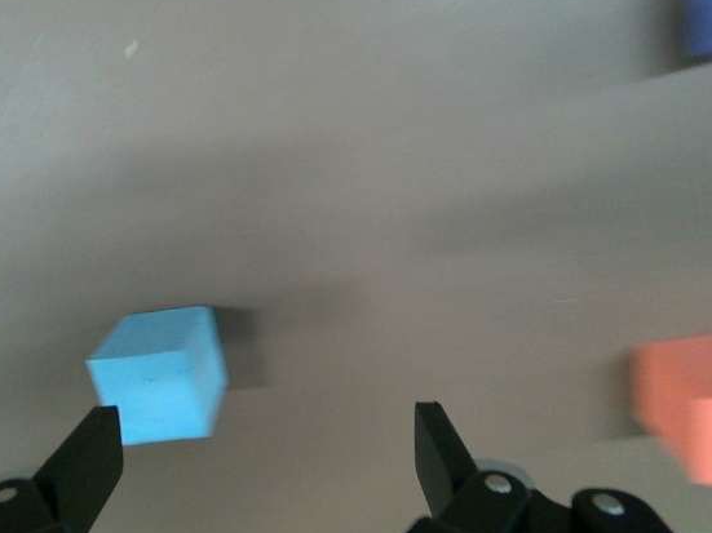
Looking down the gripper's axis, how far ahead of the tips is the blue block near (157, 368)?
[a] 10.8 centimeters
[b] 5.1 centimeters
[c] 22.9 centimeters
Answer:
[a]
How far forward must the end effector still travel before its fingertips come level with the orange block near (673, 368)?
[a] 13.8 centimeters
[b] 19.6 centimeters
Answer:
[a]
Find the left/right offset of the orange block near (673, 368) relative to the tips of the gripper.
[a] 24.3 centimeters right
[b] 24.3 centimeters left
Answer:
[a]
